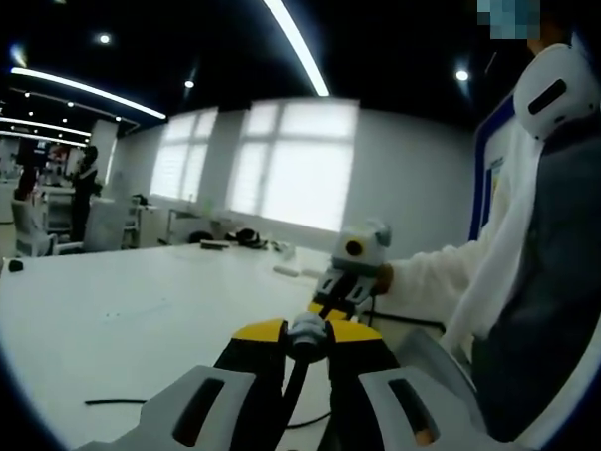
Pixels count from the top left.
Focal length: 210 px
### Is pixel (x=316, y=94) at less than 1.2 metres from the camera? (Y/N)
N

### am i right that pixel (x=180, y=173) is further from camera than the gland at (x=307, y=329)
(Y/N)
Y

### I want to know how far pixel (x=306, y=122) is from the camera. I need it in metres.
~2.615 metres

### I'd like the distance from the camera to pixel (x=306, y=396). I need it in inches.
~13.2 inches

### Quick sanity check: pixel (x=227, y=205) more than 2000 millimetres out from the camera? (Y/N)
Y

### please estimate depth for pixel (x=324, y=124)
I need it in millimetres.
~2542 millimetres

